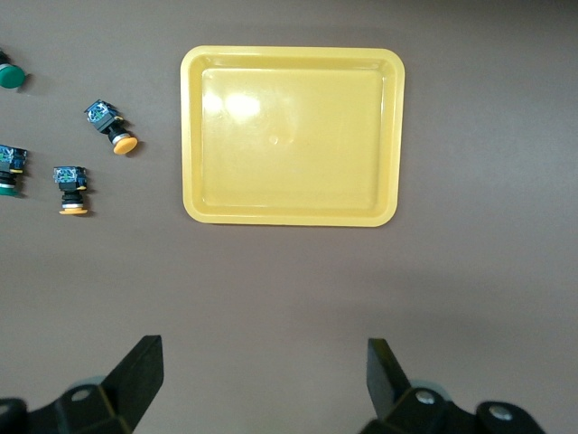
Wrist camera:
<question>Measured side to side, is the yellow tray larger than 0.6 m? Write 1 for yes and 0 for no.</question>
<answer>0</answer>
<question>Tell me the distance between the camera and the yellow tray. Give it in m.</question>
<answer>0.559 m</answer>
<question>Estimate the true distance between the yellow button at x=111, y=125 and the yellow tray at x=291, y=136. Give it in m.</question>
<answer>0.279 m</answer>
